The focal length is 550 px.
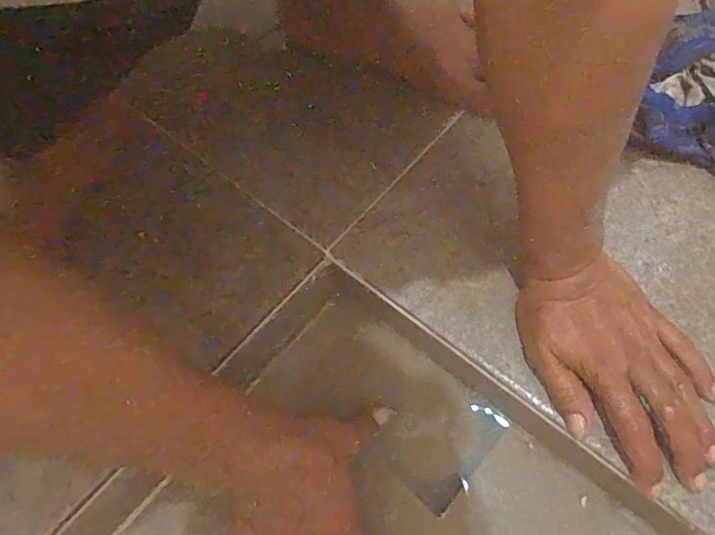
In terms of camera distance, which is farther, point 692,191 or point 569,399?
point 692,191

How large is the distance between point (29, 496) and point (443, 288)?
326 millimetres

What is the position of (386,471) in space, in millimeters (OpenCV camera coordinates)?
(30, 173, 489)

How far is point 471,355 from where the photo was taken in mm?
437

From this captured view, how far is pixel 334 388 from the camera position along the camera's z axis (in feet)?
1.69

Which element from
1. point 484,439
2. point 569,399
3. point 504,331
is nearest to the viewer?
point 569,399

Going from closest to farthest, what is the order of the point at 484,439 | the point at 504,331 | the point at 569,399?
the point at 569,399
the point at 504,331
the point at 484,439

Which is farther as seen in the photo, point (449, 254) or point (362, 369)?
point (362, 369)

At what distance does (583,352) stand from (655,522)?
180mm

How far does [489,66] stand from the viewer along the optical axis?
288 mm

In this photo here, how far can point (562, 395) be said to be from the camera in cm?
39.6

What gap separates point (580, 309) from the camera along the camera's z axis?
38.9 centimetres

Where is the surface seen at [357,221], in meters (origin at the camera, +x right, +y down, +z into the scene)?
(0.004, -0.043, 0.502)

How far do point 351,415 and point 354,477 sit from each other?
0.168 feet

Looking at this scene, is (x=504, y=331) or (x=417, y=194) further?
(x=417, y=194)

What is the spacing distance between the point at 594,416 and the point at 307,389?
24.6 cm

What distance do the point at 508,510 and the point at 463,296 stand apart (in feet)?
0.62

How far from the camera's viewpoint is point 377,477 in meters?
0.48

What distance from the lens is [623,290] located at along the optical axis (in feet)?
1.32

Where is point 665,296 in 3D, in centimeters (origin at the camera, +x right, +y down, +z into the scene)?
(25.7, 2.4, 42.6)

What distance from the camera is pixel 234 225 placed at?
19.61 inches

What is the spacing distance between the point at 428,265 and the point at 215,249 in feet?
0.59

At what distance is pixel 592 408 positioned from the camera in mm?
387
